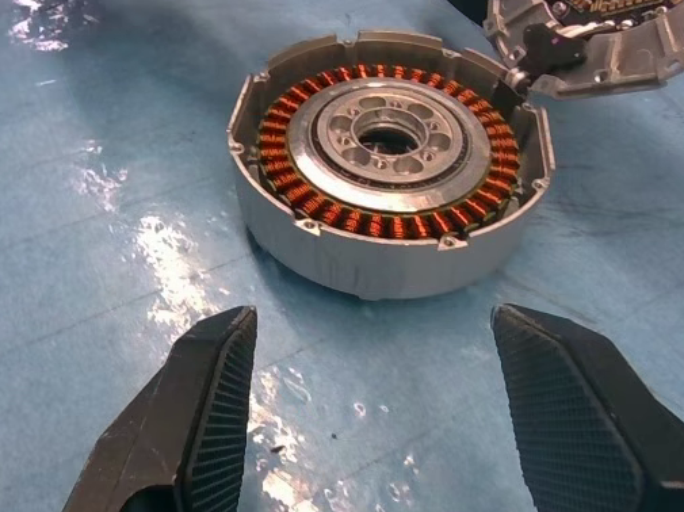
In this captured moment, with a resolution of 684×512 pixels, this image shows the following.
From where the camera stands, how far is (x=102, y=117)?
0.21 meters

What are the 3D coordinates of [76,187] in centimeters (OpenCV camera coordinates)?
(-9.4, -2.4, 18.5)

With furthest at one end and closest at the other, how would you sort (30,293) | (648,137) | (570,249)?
(648,137) > (570,249) > (30,293)

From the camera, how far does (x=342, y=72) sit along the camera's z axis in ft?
0.62

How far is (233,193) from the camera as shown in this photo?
0.611ft

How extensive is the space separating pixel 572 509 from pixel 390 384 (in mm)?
75

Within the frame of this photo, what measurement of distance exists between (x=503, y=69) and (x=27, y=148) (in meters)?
0.17

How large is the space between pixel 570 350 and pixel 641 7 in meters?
0.13

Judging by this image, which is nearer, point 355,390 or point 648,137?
point 355,390

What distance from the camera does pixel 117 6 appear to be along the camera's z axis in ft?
0.83

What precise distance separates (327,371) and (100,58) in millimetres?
175

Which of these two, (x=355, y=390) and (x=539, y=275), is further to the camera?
(x=539, y=275)

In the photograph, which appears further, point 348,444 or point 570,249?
point 570,249

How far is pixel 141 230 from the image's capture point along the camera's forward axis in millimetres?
174

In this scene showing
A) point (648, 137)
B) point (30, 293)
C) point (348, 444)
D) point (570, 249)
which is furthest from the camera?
point (648, 137)

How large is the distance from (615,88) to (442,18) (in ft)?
0.40

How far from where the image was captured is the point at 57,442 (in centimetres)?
13.3

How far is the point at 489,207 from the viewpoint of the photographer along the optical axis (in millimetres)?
155

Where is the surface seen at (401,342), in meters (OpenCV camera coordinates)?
(0.017, 0.025, 0.156)

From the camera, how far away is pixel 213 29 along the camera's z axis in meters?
0.24

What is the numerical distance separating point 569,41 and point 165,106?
14.7cm

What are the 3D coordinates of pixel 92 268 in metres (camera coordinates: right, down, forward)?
(-0.079, 0.004, 0.165)

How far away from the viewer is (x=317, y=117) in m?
0.17
